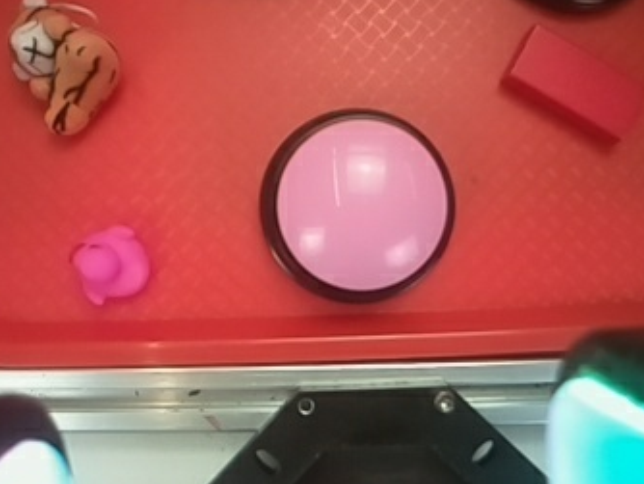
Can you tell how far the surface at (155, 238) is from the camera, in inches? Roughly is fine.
~11 in.
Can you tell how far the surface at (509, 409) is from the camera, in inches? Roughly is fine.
~11 in.
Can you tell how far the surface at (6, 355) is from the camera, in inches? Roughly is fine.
~11 in.
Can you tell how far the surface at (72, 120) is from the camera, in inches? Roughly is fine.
~11 in.
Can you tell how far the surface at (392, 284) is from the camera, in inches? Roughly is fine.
~10 in.
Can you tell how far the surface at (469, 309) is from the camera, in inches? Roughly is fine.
~11 in.
